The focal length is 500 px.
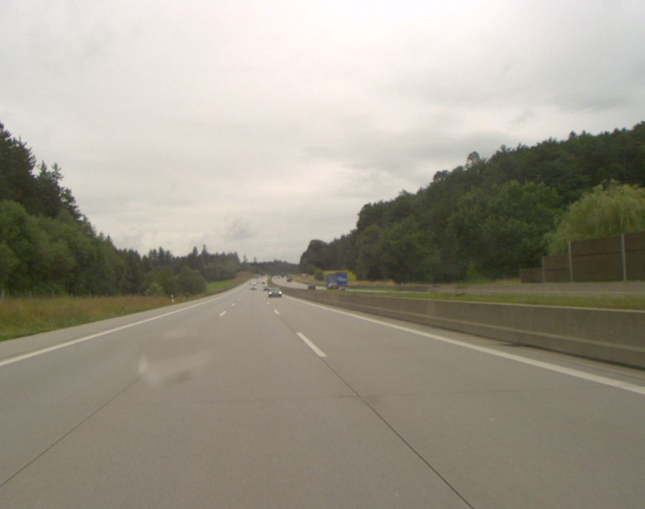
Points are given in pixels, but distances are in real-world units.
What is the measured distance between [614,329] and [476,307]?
5.66 metres

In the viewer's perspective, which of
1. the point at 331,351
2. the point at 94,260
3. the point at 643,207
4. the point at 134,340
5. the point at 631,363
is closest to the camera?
the point at 631,363

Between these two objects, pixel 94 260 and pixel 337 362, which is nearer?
pixel 337 362

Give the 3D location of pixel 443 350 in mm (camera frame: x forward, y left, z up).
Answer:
(12561, -2777, -2358)

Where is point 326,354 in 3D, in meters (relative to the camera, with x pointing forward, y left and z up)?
(12.01, 0.00, -2.42)

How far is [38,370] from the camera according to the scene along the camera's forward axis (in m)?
10.3

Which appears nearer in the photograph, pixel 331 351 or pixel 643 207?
pixel 331 351

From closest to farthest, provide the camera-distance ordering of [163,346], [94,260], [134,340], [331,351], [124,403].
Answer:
[124,403], [331,351], [163,346], [134,340], [94,260]

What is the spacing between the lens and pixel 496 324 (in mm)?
14191

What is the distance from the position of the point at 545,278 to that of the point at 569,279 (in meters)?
3.58

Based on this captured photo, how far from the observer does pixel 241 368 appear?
1023 cm

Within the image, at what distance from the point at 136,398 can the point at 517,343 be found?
9.44 m

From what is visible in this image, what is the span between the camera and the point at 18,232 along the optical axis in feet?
170

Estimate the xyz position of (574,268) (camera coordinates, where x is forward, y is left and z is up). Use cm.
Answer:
(4507, -2012, -139)

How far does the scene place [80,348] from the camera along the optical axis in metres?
14.3

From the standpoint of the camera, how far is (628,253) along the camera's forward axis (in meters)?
39.0

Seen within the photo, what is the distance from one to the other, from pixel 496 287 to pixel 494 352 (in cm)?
4444

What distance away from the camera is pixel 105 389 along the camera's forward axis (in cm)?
813

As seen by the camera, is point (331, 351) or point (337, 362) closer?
point (337, 362)

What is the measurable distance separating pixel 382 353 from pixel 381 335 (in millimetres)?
4112

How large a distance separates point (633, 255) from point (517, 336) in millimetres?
30279

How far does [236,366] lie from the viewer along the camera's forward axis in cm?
1056

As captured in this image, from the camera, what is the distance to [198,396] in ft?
25.0
